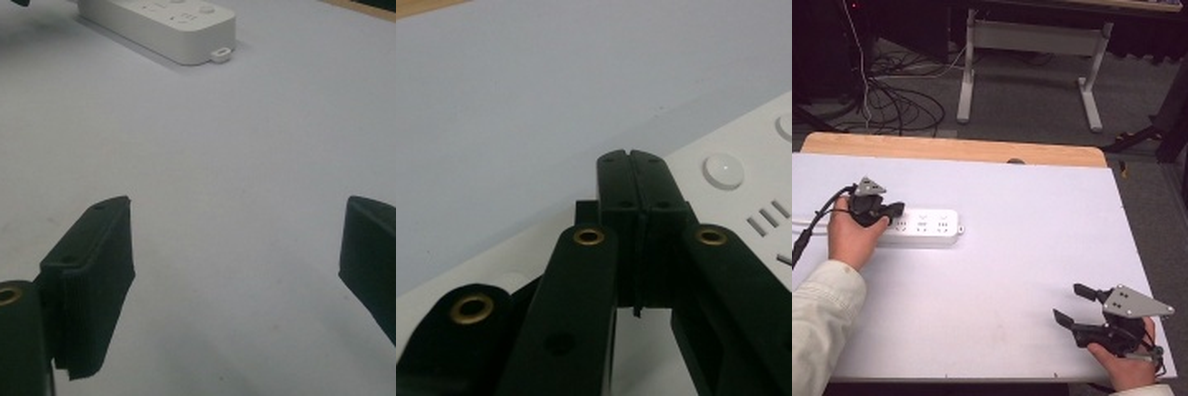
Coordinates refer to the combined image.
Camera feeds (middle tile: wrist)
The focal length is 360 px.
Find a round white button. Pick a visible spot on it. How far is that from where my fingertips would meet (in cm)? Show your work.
Where the fingertips would meet: at (634, 204), depth ≈ 11.2 cm
Round white button: at (723, 168), depth ≈ 12.9 cm
Ahead = object depth - fingertip depth = 12.9 - 11.2 = 1.7 cm
Right of the fingertips ≈ 3.4 cm
Down from the fingertips ≈ -1.2 cm
Distance = √(ahead² + right² + down²) = √(1.7² + 3.4² + (-1.2)²) = 4.0 cm
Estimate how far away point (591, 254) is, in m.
0.071
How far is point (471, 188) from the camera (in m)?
0.155
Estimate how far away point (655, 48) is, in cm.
22.2
